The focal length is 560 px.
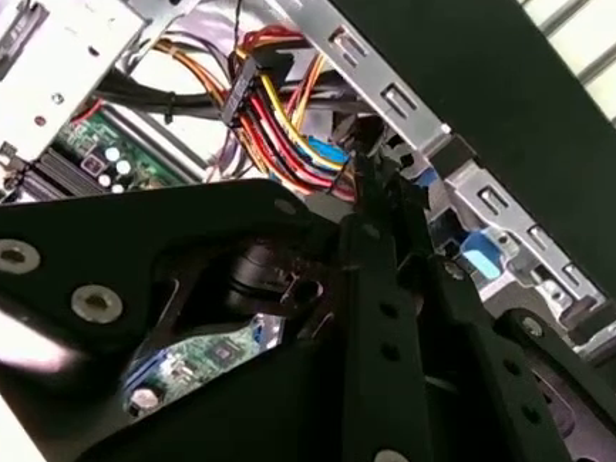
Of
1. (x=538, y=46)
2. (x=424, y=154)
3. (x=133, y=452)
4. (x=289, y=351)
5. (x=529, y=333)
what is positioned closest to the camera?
(x=133, y=452)

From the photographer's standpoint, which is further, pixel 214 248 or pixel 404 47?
pixel 404 47

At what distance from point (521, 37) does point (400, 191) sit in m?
0.055

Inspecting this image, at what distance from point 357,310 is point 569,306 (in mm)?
161

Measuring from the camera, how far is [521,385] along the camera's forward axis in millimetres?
87

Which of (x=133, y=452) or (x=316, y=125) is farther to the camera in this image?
(x=316, y=125)

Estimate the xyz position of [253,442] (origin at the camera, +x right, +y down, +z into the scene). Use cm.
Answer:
(-0.6, 2.6, 6.9)

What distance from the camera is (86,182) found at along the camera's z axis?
1.132 ft

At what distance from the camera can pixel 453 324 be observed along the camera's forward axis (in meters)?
0.104

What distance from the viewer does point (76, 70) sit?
172 millimetres

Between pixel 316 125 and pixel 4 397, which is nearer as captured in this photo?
pixel 4 397

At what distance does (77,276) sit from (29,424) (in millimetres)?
18

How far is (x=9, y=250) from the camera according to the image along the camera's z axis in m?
0.072

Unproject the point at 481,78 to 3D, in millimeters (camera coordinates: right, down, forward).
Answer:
(50, -44, 160)

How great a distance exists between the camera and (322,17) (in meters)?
0.157

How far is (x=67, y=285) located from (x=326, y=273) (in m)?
0.053

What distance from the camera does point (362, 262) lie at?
0.105 metres

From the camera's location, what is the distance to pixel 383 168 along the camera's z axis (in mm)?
160

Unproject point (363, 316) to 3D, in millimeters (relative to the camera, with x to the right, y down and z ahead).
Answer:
(9, 13, 87)

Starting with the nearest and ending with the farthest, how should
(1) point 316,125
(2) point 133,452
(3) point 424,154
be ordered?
1. (2) point 133,452
2. (3) point 424,154
3. (1) point 316,125

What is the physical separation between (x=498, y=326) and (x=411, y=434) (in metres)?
0.057

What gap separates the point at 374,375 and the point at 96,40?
13.8cm

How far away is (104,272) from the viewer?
0.076 metres
